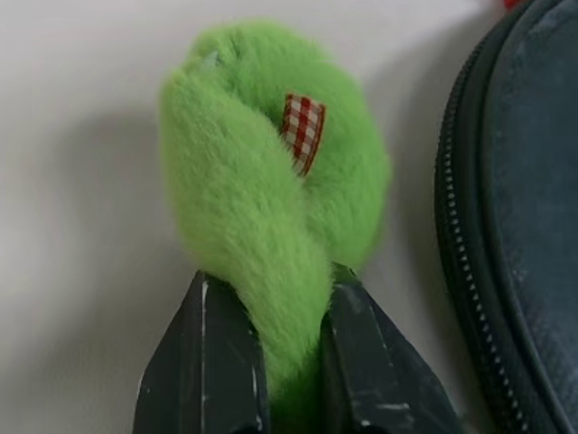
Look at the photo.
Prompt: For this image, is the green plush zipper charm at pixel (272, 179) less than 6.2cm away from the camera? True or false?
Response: False.

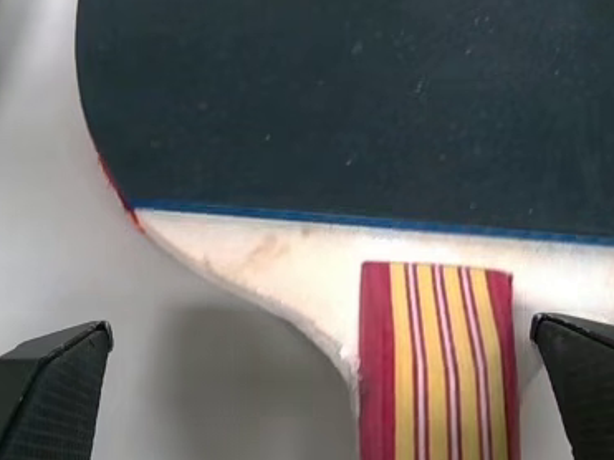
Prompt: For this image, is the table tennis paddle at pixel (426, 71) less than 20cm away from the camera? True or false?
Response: True.

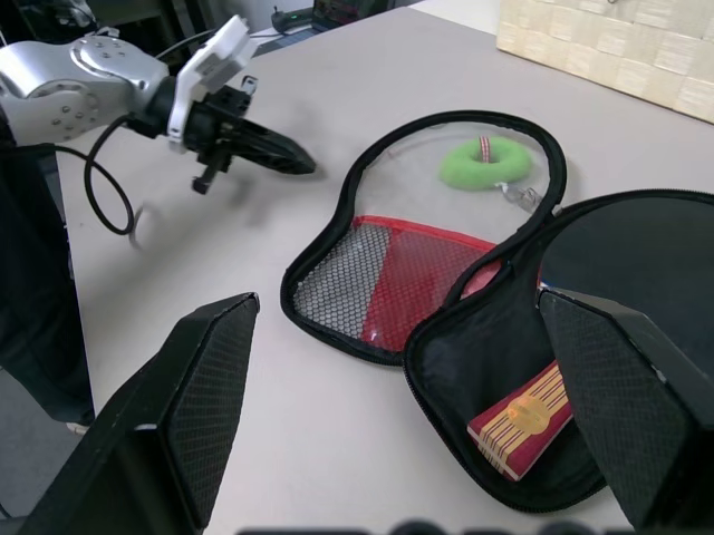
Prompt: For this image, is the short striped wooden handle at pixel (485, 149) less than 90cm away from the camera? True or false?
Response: True.

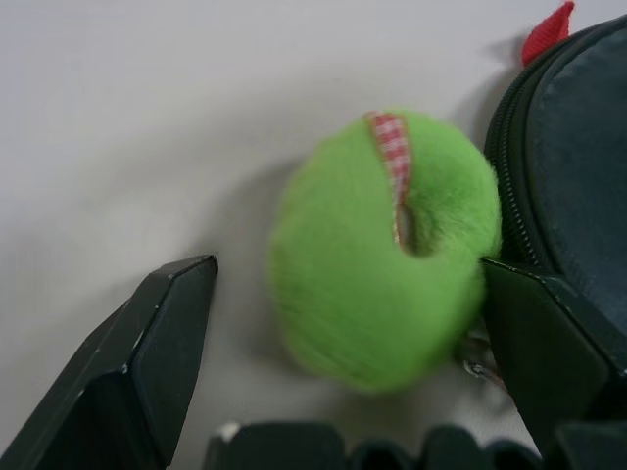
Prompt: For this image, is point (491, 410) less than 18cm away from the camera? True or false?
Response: True.

